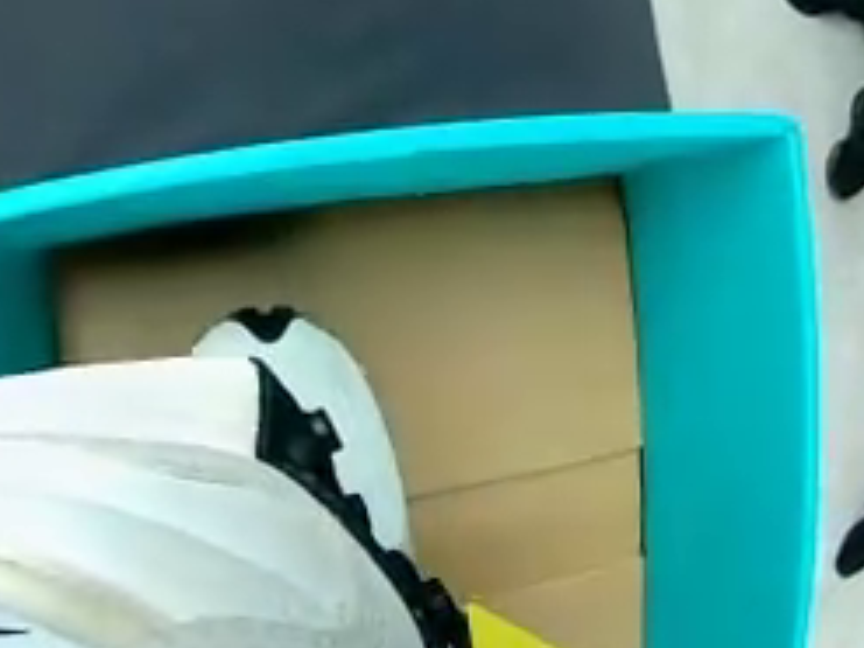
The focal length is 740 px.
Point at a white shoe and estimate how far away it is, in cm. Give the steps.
Location: (309, 362)
Edge pixels: (235, 314), (405, 491)
Size in the image = √((405 - 235)² + (491 - 314)²) = 245 px
True size ≈ 10.1 cm
Depth = focal length · true size / size in the image = 740 · 10.1 / 245 = 30.5 cm
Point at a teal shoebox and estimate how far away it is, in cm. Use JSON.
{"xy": [715, 180], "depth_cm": 28.1}
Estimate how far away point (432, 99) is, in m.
0.34
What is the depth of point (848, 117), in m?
1.33
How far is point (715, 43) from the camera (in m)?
1.24
